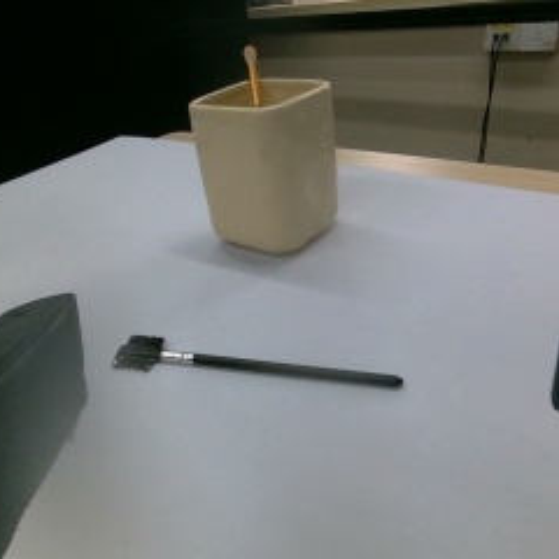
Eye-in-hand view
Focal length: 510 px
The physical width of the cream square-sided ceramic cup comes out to 97 mm.
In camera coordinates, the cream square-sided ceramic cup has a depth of 333 mm.
